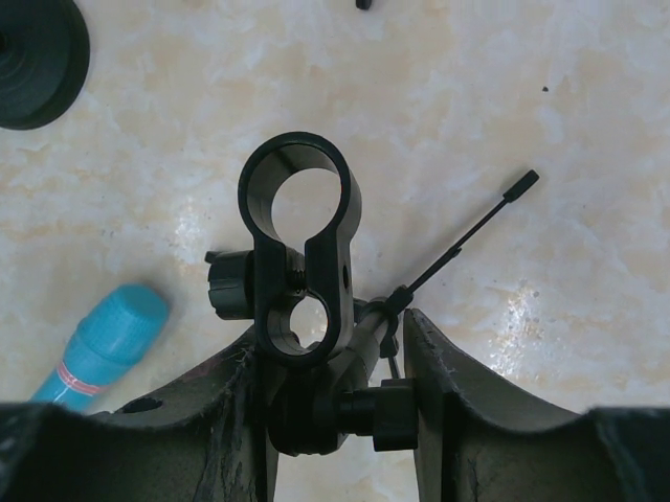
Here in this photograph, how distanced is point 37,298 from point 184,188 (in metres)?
0.14

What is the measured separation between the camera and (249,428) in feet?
0.27

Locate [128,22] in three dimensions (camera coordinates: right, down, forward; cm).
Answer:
(-14.6, -16.2, 32.7)

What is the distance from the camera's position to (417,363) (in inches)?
4.20

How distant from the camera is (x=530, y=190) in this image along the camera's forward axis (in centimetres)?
27.5

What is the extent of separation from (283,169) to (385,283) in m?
0.18

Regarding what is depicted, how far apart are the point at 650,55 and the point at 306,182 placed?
0.738 feet

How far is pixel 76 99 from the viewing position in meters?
0.34

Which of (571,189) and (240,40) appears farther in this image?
(240,40)

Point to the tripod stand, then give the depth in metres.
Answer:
(329, 261), 0.110 metres

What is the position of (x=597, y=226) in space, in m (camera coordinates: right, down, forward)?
(0.161, -0.015, 0.268)

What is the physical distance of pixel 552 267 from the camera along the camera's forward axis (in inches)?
10.76

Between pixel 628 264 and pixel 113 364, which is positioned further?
pixel 113 364

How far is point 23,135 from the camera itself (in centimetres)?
34.5

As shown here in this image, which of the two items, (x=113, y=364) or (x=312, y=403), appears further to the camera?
(x=113, y=364)

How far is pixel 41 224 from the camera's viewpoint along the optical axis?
0.34 meters

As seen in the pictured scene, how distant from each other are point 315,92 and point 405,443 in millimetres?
253

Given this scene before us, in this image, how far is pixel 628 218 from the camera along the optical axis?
0.26 metres
